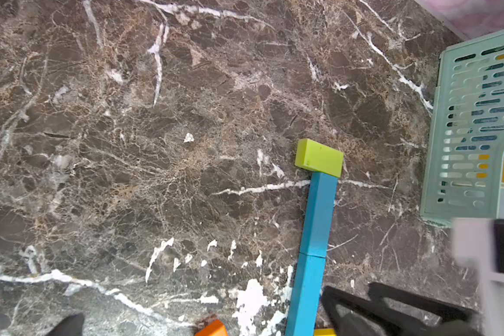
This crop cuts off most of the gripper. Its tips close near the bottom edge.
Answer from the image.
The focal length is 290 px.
1. distance left right from fingers to the placed blue block near (310, 264)? Answer in a sentence.
My estimate is 11.1 centimeters to the right.
2. distance left right from fingers to the lime-green block near (318, 158)? Answer in a sentence.
My estimate is 12.3 centimeters to the right.
